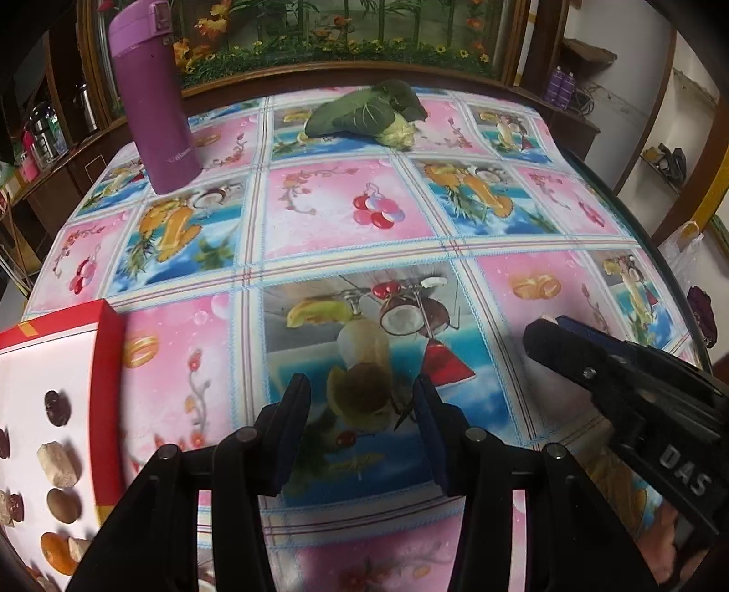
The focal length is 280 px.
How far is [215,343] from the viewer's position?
0.143m

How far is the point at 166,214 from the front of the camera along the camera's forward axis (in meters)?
0.207

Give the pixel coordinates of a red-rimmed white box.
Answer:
(106, 387)

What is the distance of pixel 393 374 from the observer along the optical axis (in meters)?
0.139

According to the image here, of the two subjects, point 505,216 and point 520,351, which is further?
point 505,216

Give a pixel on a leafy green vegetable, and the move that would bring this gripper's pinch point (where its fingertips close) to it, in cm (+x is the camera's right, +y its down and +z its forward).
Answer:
(364, 114), offset (0.3, -24.2, 11.8)

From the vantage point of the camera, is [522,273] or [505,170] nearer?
[522,273]

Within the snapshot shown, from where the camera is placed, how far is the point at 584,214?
9.67 inches

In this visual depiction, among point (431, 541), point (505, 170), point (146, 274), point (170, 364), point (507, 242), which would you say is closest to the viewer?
point (431, 541)

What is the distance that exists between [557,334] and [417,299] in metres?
0.086

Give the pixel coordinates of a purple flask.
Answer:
(152, 100)

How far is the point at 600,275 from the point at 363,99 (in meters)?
0.304

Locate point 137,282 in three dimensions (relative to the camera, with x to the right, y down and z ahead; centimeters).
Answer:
(-17.0, -1.9, 16.3)

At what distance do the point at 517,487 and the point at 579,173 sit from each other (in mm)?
486

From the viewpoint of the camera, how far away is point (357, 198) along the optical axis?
0.216 metres

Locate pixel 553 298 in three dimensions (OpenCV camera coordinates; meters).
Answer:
(0.141, -0.007, 0.171)

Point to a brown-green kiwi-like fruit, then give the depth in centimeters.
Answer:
(359, 402), 13.1 centimeters

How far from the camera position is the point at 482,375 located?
140mm

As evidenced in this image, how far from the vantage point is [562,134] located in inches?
34.58

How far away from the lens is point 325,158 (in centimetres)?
25.4

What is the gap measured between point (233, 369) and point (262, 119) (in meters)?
0.325
